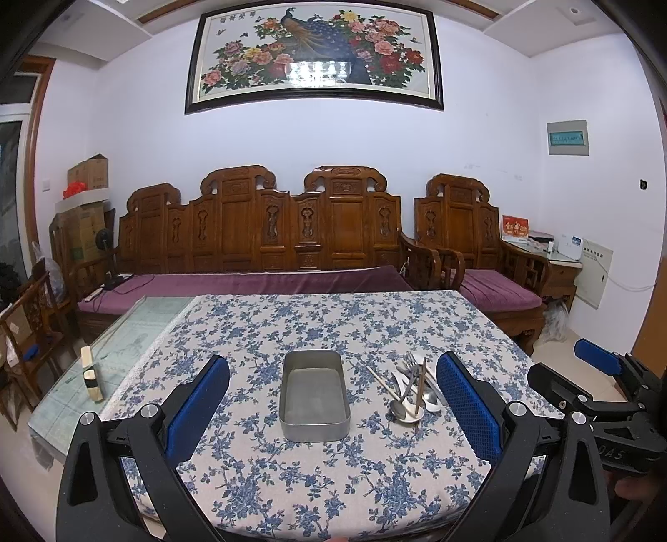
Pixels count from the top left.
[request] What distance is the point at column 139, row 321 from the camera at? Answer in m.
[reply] I'd say 0.723 meters.
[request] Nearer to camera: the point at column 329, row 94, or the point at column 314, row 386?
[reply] Closer: the point at column 314, row 386
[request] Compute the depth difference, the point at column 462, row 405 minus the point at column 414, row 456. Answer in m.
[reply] Roughly -0.260 meters.
